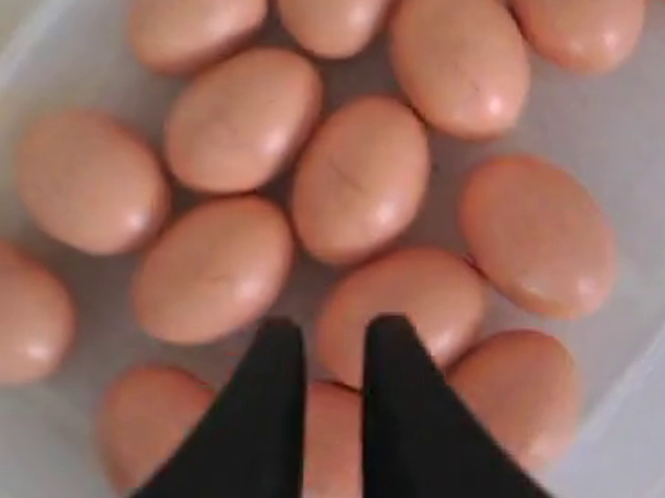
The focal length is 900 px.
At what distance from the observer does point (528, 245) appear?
0.28m

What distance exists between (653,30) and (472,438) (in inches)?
10.28

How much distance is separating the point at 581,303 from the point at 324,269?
8.9cm

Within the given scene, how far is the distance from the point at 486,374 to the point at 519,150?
0.266ft

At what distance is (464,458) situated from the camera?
8.6 cm

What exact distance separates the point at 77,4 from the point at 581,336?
217 millimetres

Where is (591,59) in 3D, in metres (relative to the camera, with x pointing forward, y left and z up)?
(0.278, -0.081, 0.059)

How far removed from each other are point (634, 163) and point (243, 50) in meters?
0.14

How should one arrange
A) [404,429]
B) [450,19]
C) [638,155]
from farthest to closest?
[638,155] → [450,19] → [404,429]

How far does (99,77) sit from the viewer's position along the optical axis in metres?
0.32

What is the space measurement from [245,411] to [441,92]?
198 mm

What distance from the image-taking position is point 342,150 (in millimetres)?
280

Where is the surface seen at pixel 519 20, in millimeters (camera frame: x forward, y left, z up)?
(285, -61, 74)

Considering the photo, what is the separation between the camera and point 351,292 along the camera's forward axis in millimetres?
291

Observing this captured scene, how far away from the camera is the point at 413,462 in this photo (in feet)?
0.28

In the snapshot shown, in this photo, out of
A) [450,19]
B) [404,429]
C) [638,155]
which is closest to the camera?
[404,429]

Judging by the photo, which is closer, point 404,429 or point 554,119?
point 404,429

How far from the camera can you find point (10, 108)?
0.33 metres

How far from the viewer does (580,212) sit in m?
0.28

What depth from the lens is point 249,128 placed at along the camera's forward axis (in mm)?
282

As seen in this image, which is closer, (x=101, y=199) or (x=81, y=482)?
(x=101, y=199)

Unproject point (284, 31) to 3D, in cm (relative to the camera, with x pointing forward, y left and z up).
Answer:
(30.5, 1.7, 7.5)

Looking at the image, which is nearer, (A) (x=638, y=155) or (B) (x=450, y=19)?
(B) (x=450, y=19)
